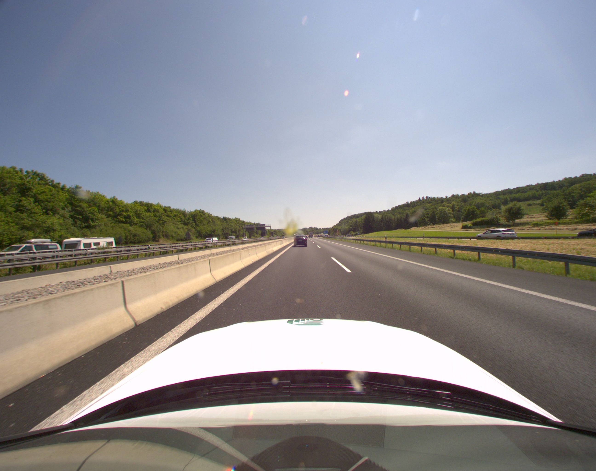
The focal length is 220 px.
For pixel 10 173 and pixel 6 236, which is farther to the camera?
pixel 10 173

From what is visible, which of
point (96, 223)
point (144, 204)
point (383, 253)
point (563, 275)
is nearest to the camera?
point (563, 275)

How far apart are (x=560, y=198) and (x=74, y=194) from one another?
110724 mm

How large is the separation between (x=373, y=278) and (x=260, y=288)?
382 cm

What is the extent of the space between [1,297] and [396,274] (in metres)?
9.74

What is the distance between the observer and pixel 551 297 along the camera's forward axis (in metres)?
5.08

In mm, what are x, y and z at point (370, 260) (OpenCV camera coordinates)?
(3876, 1467, 12596)

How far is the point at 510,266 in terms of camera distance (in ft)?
32.3

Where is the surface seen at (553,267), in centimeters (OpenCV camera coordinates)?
(1055, 139, 934)

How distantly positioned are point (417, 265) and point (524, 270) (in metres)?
3.71

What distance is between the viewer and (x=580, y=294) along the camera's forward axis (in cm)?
533

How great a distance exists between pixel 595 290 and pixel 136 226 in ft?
221

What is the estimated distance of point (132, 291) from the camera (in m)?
4.01

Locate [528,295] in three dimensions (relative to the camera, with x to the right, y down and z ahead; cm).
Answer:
(540, 144, 532)

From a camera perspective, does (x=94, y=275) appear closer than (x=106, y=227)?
Yes

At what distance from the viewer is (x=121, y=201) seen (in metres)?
58.5

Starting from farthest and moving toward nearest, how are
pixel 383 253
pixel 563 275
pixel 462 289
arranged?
pixel 383 253 > pixel 563 275 > pixel 462 289

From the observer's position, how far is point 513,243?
15.9 m

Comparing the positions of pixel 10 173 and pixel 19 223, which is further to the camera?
pixel 10 173

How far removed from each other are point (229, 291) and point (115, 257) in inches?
912

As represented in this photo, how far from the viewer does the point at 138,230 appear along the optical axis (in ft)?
174

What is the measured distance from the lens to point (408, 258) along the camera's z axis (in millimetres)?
13298

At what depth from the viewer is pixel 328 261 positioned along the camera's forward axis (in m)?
12.7
